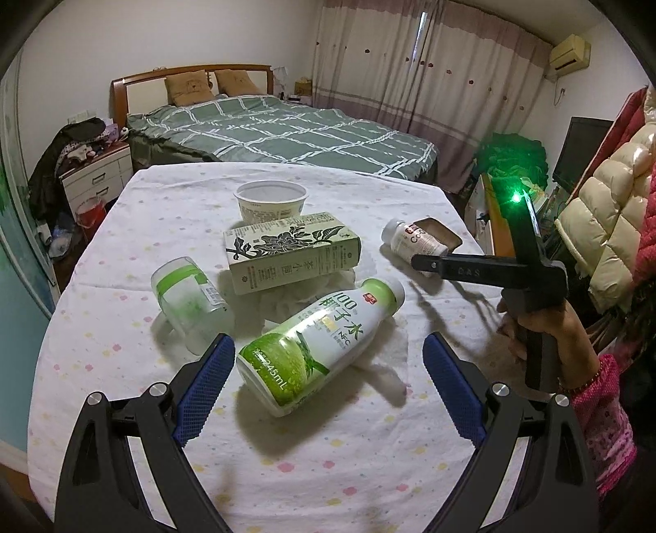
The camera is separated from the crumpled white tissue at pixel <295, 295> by 9 inches.
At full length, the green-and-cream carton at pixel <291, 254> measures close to 5 inches.
